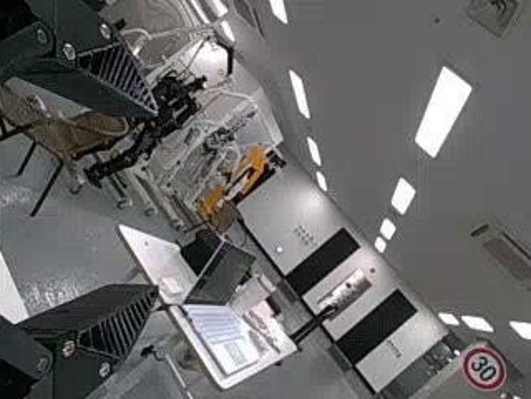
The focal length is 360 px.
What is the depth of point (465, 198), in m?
3.785
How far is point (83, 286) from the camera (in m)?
2.093
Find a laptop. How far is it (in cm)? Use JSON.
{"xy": [221, 328], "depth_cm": 119.3}
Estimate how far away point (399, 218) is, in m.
6.166
